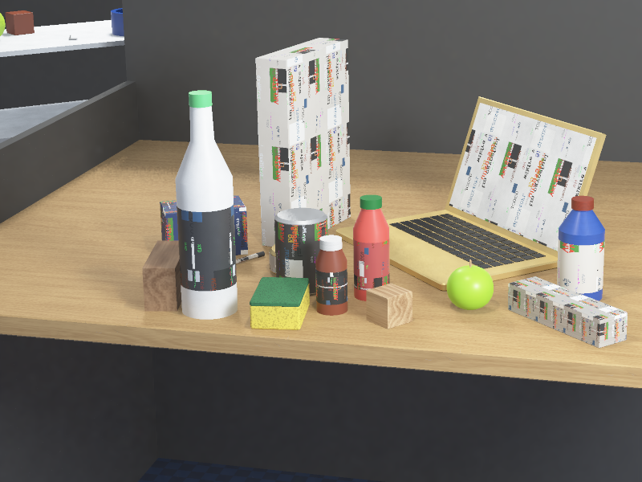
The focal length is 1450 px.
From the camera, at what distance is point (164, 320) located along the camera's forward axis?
1947mm

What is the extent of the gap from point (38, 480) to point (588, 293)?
113.2 cm

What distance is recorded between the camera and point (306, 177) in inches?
88.45

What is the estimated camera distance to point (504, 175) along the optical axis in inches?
89.42

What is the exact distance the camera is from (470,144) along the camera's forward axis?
2.359 metres

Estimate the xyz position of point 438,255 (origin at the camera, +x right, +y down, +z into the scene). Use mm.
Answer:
(174, 22, 2153)

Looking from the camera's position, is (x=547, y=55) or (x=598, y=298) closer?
(x=598, y=298)

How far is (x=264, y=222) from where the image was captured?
2244mm

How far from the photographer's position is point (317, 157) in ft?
7.450

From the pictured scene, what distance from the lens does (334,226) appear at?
2.347 meters

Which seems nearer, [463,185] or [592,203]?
[592,203]

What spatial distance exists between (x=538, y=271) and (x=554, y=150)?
197mm

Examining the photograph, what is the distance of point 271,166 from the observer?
2210mm

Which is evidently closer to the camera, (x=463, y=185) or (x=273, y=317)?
(x=273, y=317)

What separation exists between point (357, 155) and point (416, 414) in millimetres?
563

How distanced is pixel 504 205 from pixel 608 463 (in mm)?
860

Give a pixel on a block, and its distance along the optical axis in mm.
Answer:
(162,278), 1968 mm

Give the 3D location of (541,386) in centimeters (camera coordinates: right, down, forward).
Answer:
(43.8, 28.8, 288.7)

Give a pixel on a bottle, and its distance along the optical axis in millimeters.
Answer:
[205,220], 1908 millimeters
